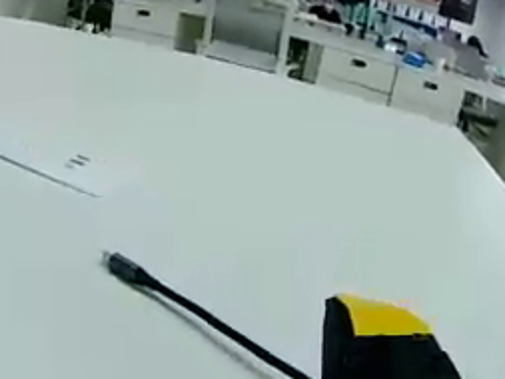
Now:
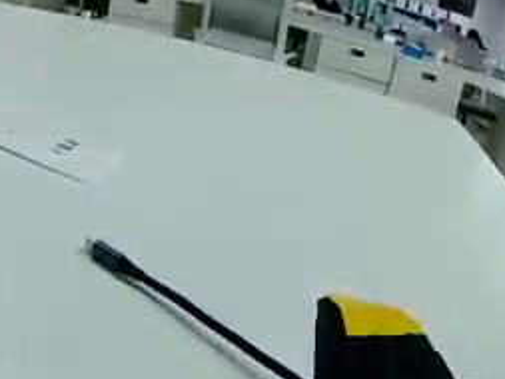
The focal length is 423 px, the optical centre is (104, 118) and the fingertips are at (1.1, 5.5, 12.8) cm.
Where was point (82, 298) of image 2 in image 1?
[93, 309]
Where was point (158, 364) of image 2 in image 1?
[176, 370]
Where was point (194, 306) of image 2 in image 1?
[211, 315]
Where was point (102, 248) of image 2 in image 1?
[120, 260]
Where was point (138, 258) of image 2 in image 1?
[153, 269]
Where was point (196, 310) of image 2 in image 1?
[213, 319]
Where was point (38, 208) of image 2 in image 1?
[53, 222]
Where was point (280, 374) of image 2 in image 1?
[293, 378]
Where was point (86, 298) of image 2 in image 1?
[98, 309]
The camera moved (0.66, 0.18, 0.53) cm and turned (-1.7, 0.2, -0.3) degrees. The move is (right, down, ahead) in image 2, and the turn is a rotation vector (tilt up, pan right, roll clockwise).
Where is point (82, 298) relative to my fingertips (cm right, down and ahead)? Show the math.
Match in image 1: (93, 309)
Lens distortion: too large to triangulate
Estimated depth ≈ 18.6 cm
Right of the camera ≈ -1.0 cm
Down from the camera ≈ 8.5 cm
Offset = (right, down, depth) - fingertips = (-1.0, 8.5, 18.6) - (1.1, 5.5, 12.8) = (-2.1, 3.0, 5.8) cm
Would the fingertips close on that exact spot? no
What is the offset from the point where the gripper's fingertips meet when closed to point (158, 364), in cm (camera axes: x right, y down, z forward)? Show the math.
Match in image 1: (176, 370)
Lens distortion: too large to triangulate
Estimated depth ≈ 15.3 cm
Right of the camera ≈ 2.3 cm
Down from the camera ≈ 10.2 cm
Offset = (right, down, depth) - fingertips = (2.3, 10.2, 15.3) - (1.1, 5.5, 12.8) = (1.2, 4.7, 2.5) cm
Would the fingertips close on that exact spot? no
